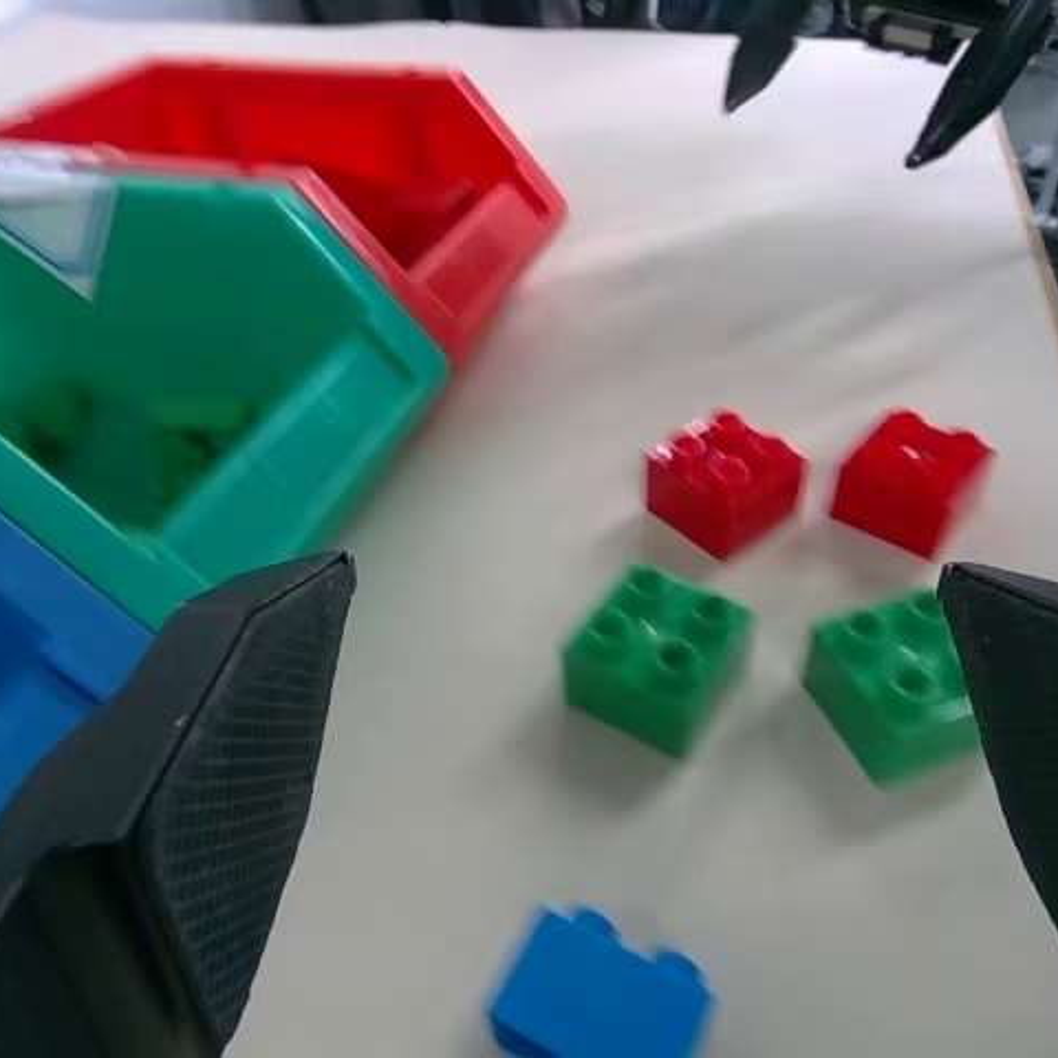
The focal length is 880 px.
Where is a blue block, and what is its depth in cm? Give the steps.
Pixel: (598, 992)
Opposite edges: (501, 983), (706, 983)
Size in pixels = 706 − 501 = 205 px
Physical size ≈ 3.3 cm
Depth = focal length × physical size / size in pixels = 880 × 3.3 / 205 = 14.2 cm
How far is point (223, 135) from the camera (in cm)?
35.8
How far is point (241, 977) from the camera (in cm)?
7.0
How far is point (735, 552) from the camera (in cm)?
23.3
